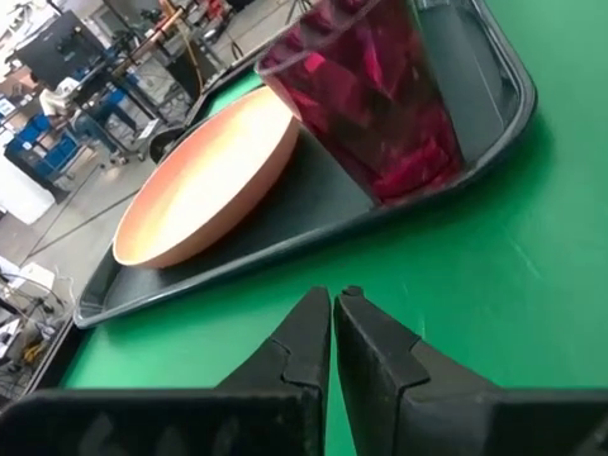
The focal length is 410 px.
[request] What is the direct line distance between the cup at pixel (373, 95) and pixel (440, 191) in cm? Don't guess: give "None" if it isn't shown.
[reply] 6.2
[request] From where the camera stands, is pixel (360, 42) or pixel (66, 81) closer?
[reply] pixel (360, 42)
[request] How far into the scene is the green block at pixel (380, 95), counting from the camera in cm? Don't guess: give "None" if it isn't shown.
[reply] None
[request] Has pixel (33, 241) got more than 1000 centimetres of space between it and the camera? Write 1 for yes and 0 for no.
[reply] 0
